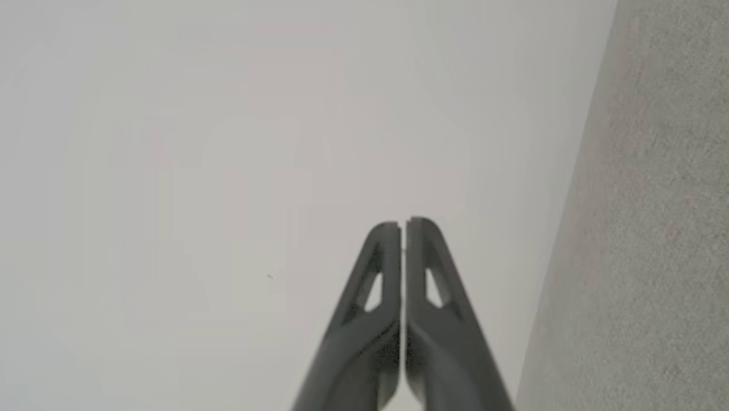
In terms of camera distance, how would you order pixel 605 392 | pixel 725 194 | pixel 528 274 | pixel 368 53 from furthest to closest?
pixel 528 274, pixel 368 53, pixel 605 392, pixel 725 194

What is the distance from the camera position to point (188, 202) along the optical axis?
0.62 m

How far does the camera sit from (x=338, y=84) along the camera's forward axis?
55.6 cm

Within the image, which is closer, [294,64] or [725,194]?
[725,194]

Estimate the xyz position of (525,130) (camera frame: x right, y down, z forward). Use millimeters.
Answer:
(176, -80, 589)

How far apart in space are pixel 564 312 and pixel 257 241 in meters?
0.35

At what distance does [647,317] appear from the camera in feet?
0.93

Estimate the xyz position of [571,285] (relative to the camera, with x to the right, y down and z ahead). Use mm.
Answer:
(157, 61, 420)

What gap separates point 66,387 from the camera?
0.78 m

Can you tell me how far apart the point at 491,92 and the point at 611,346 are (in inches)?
12.18

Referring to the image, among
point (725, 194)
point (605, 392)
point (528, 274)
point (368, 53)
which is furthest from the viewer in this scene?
point (528, 274)

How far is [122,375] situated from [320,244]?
34.2 cm

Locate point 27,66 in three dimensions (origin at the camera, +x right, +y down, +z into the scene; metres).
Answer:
(-0.333, -0.137, 0.547)

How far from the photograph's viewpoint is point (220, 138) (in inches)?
23.03

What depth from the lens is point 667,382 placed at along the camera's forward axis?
26.3cm

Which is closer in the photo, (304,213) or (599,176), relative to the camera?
(599,176)

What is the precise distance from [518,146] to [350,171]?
7.33 inches

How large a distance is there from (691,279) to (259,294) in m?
0.53

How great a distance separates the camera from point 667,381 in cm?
26.3

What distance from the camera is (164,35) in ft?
1.74

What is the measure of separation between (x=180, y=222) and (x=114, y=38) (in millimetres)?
214

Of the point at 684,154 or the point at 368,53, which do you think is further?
the point at 368,53

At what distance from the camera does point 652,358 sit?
278 millimetres
